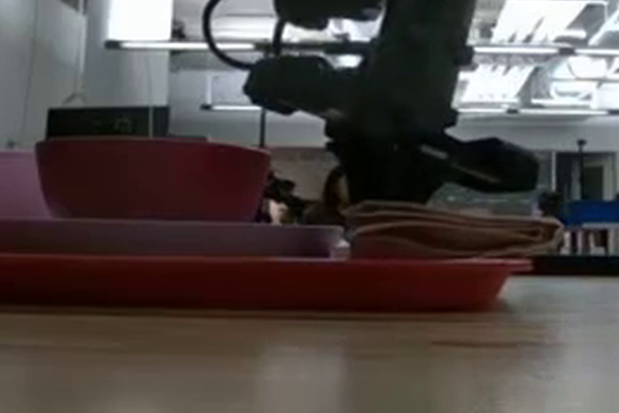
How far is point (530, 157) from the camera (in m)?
0.497
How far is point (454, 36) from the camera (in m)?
0.477
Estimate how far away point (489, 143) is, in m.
0.488
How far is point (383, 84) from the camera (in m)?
0.465
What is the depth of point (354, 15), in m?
0.511
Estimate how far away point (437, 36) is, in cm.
47.0
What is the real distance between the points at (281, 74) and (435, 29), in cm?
10.4
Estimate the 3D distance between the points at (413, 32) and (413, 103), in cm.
4.3
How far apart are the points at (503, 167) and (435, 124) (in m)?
0.051
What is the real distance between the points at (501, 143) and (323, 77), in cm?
12.7
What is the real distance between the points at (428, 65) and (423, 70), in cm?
0.4
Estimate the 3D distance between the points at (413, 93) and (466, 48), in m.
0.048
